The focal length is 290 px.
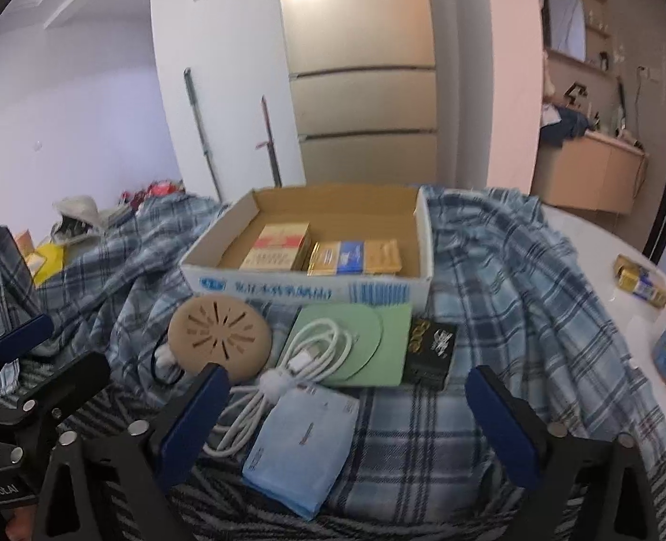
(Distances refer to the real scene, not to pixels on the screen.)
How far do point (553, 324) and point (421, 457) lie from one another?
0.15 meters

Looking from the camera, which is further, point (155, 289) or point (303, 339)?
point (155, 289)

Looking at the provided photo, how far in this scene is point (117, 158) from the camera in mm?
2264

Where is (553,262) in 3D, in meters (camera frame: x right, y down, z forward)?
(0.202, -0.010, 0.211)

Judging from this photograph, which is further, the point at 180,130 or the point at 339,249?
the point at 180,130

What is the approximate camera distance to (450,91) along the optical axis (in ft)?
4.08

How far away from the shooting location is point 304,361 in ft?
0.60

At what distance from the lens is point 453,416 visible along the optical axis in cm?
15.9

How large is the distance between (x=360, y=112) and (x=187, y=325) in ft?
3.20

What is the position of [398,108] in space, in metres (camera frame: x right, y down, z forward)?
(0.227, -0.580, 0.907)

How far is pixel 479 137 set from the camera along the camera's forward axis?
109.9 cm

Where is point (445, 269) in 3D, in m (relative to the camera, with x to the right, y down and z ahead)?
(0.113, -0.002, 0.280)

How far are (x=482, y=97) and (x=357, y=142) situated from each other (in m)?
0.62

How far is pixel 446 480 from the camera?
0.409 feet

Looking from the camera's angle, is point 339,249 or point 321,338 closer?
point 321,338

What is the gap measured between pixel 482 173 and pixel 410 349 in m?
1.24

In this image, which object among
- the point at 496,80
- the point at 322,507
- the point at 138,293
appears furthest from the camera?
the point at 496,80

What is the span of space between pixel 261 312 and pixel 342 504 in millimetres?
176

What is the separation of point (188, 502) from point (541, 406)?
22.4cm

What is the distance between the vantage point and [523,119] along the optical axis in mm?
898

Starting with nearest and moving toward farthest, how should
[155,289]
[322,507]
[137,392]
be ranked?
[322,507]
[137,392]
[155,289]

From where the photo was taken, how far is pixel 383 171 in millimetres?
1058

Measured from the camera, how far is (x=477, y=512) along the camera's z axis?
90 millimetres
